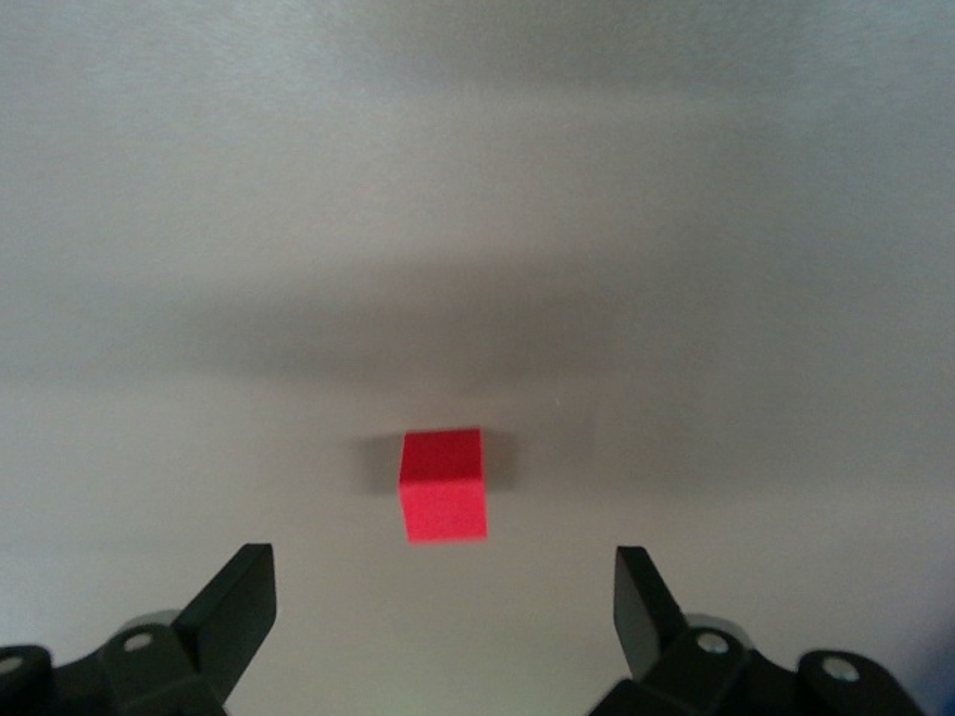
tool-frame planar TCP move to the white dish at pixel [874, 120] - Not found.
tool-frame planar TCP move to the red cube at pixel [443, 484] - Left: 0 cm and up: 1 cm.
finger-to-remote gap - Not found.
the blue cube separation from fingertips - Blue cube not found.
